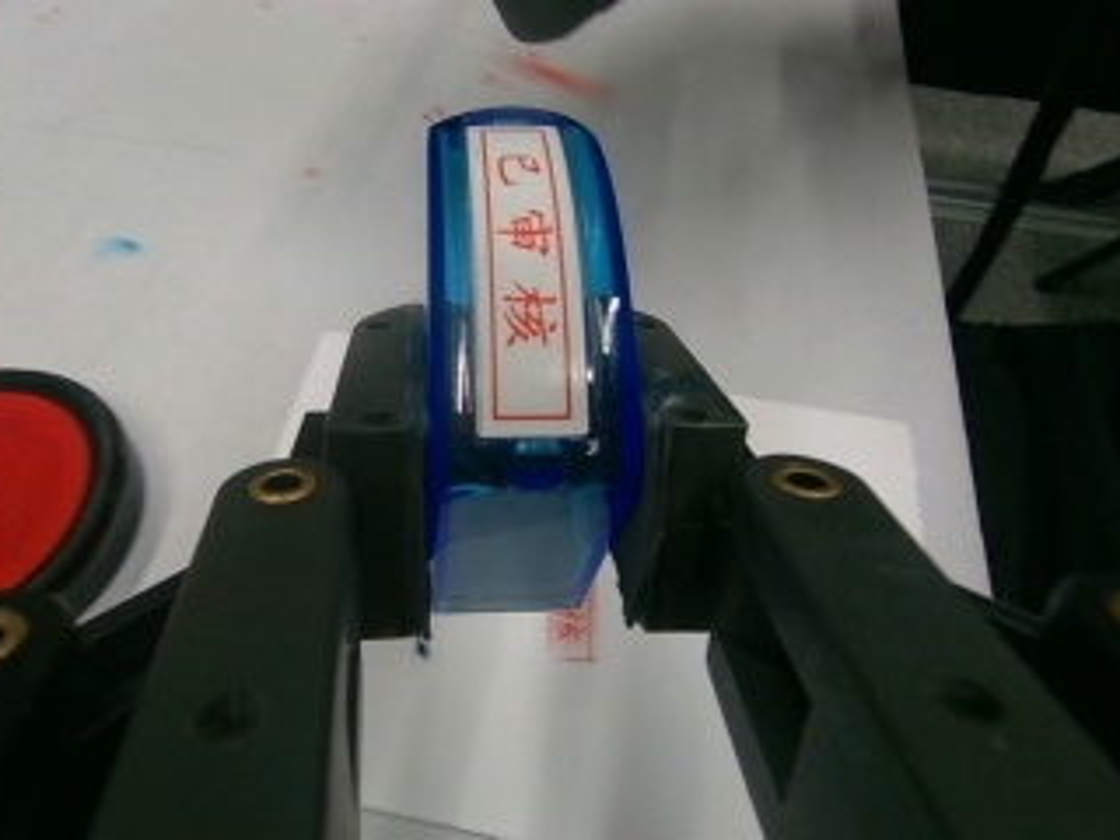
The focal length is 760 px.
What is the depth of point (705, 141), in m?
0.240
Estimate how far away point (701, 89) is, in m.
0.256
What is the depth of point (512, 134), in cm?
10.2
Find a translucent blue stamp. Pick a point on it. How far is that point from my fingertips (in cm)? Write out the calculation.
Where the fingertips would meet: pixel (499, 388), depth ≈ 10.8 cm
Translucent blue stamp: pixel (533, 390), depth ≈ 9.0 cm
Ahead = object depth - fingertip depth = 9.0 - 10.8 = -1.8 cm
Right of the fingertips ≈ 0.3 cm
Down from the fingertips ≈ 0.1 cm
Distance = sqrt(ahead^2 + right^2 + down^2) = sqrt((-1.8)^2 + 0.3^2 + 0.1^2) = 1.8 cm
